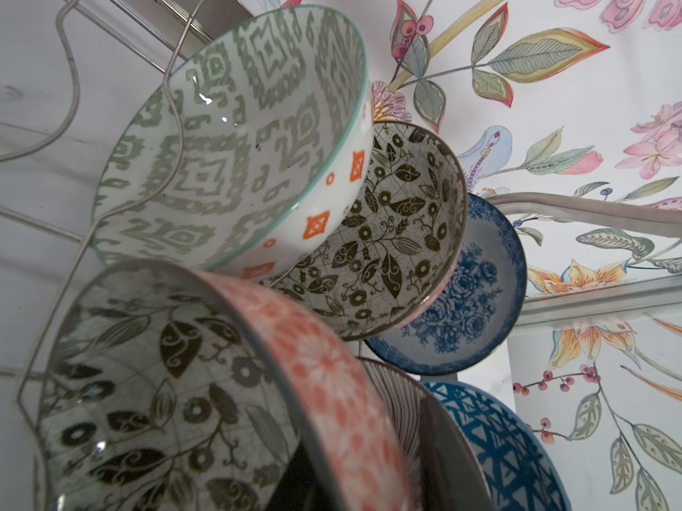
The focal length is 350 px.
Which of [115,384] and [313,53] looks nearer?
[115,384]

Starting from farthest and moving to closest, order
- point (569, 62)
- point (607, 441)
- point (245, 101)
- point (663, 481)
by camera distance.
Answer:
point (607, 441)
point (663, 481)
point (569, 62)
point (245, 101)

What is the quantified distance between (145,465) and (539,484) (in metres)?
0.159

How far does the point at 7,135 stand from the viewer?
15.5 centimetres

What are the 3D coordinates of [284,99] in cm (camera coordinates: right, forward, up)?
(-2.8, 17.3, 7.4)

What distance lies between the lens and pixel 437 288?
0.146 m

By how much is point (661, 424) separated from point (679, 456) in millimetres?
34

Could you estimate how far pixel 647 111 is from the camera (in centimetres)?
27.4

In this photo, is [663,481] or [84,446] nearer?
[84,446]

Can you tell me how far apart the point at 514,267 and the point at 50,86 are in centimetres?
25.7

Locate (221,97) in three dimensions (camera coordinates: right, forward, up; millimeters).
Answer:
(-58, 173, 73)

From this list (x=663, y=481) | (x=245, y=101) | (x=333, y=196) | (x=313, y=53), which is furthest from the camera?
(x=663, y=481)

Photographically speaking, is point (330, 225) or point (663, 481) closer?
point (330, 225)

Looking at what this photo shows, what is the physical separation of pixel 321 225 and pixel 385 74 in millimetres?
216

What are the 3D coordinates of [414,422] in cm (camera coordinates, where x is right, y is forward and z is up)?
(2.9, 14.1, -6.0)

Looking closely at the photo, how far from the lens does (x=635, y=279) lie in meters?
0.495

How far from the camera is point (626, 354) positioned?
506 millimetres

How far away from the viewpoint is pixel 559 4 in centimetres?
21.5

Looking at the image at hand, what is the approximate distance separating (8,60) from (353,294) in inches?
7.40

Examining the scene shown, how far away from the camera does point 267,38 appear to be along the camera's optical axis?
156 mm

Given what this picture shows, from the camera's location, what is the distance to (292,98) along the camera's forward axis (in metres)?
0.171

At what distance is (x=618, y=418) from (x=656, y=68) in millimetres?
460

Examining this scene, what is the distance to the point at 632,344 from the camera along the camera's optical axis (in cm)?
50.3
